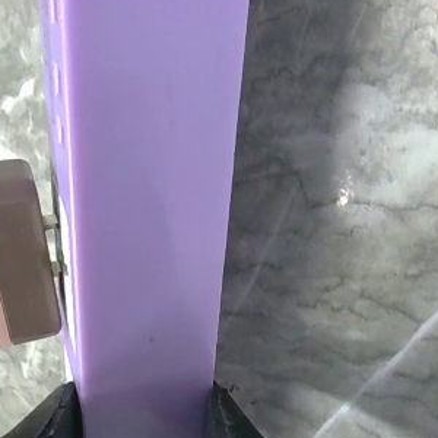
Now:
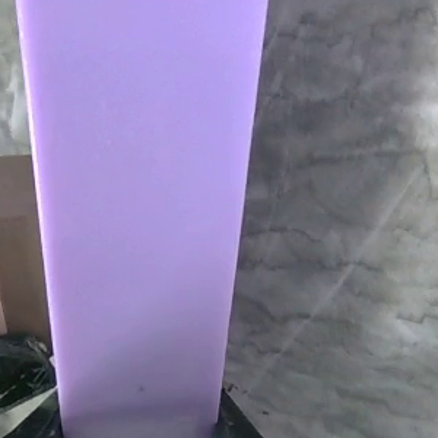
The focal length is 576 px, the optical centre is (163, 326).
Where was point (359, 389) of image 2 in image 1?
[277, 371]
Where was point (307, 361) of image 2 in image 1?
[234, 352]
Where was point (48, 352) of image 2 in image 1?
moved
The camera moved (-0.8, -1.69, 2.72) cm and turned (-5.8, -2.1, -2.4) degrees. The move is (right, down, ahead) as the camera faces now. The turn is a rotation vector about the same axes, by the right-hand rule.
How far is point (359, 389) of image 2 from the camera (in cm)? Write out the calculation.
Same point in image 1: (277, 371)
Lens distortion: small
With the camera's turn undone = (277, 371) rotated by (5.8, 2.1, 2.4) degrees = (298, 318)
Shift in y = 318 - 389 = -71 px
Pixels from centre = 318 - 326 = -8 px
Depth = (focal length · move down - pixels from centre · move ahead) / shift = (576 · (-1.69) - (-8) · 2.72) / (-71) = (-973.44 - (-21.76)) / (-71) = -951.68 / (-71) = 13.4 cm
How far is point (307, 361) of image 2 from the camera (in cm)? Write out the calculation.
Same point in image 1: (234, 352)
Lens distortion: small
With the camera's turn undone = (234, 352) rotated by (5.8, 2.1, 2.4) degrees = (256, 297)
Shift in y = 297 - 361 = -64 px
Pixels from centre = 297 - 326 = -29 px
Depth = (focal length · move down - pixels from centre · move ahead) / shift = (576 · (-1.69) - (-29) · 2.72) / (-64) = (-973.44 - (-78.88)) / (-64) = -894.56 / (-64) = 14.0 cm
